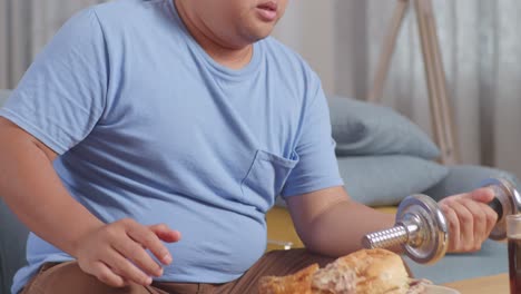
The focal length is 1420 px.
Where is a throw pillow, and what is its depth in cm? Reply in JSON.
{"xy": [375, 130], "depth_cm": 300.6}
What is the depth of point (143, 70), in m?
1.928
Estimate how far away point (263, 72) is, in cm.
207.3
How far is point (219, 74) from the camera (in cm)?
199.0
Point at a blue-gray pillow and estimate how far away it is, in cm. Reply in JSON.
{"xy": [385, 177], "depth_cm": 294.2}
